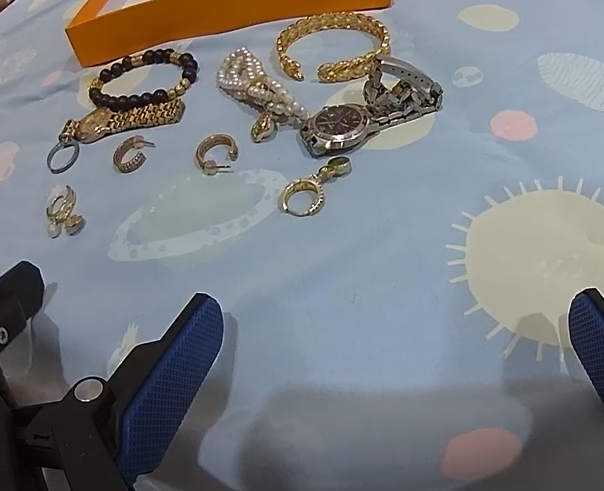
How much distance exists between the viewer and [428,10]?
21.3cm

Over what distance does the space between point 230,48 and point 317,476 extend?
207 millimetres

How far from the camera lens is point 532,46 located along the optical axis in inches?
7.10

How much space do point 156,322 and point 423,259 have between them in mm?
91

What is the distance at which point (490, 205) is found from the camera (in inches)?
5.43

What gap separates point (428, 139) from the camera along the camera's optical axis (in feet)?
0.518

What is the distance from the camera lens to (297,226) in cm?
14.9

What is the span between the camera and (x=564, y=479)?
89 millimetres

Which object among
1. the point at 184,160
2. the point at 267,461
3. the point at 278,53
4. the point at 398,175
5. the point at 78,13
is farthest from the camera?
the point at 78,13

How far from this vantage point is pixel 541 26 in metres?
0.190

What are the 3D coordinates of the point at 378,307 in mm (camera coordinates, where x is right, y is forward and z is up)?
(23, 128, -19)

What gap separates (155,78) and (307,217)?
0.443 feet

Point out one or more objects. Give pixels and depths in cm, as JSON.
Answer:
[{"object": "silver watch", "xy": [360, 119], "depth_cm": 16.3}, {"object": "gold cuff", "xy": [334, 46], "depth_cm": 20.4}]

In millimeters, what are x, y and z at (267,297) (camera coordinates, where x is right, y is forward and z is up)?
(-11, 137, -17)

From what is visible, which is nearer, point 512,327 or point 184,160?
point 512,327

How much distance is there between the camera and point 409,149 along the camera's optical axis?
0.157 metres

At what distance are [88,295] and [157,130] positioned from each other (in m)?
0.085

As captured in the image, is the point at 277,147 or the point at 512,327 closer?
the point at 512,327
